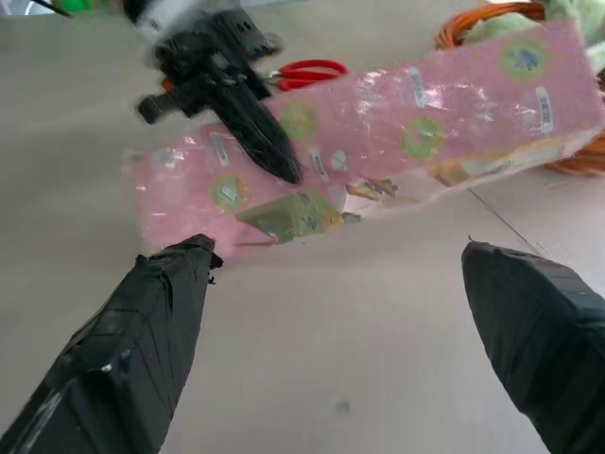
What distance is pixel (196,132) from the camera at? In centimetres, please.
About 23.3 centimetres from the camera.

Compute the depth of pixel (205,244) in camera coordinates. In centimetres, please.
Roughly 10.2 centimetres.

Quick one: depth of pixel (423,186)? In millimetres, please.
Estimated at 236 millimetres.

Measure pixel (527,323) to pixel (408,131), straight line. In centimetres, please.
Around 16.4 centimetres, point to point.

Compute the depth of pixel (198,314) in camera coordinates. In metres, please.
That's 0.094 metres.

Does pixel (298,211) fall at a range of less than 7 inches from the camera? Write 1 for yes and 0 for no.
0

